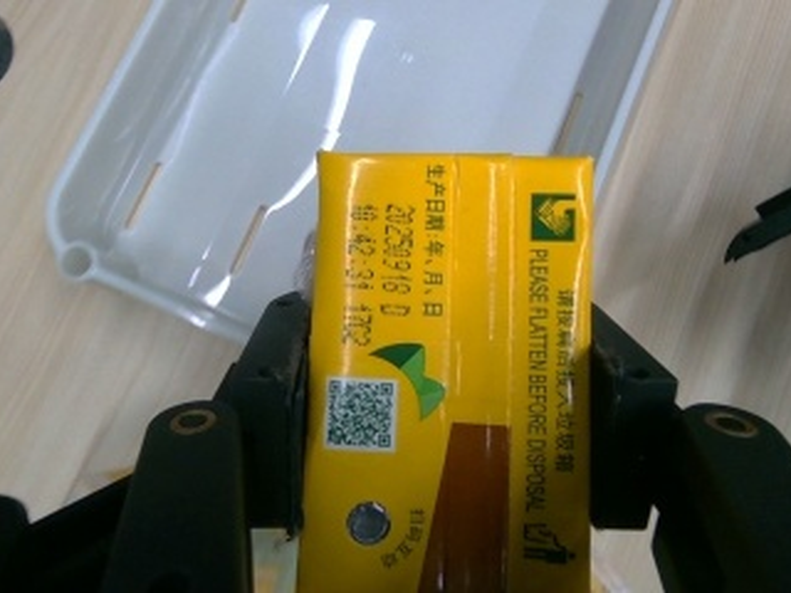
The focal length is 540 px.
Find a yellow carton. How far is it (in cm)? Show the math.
Pixel: (448, 475)
Endpoints: (309, 372), (586, 375)
Apparent span = √((586 - 309)² + (375 - 372)²) = 277 px
True span ≈ 4.1 cm
Distance from the camera = focal length · true span / apparent span = 540 · 4.1 / 277 = 8.0 cm
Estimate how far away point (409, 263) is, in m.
0.079
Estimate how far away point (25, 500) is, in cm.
23.6
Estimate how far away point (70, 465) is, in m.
0.239
